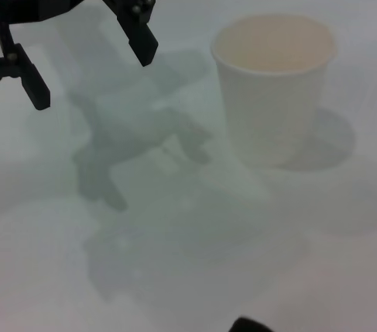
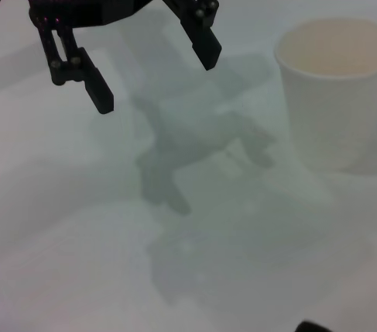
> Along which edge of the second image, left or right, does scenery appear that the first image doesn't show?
left
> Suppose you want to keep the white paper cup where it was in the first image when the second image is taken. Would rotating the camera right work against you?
no
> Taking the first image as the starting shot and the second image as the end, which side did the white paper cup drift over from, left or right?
left
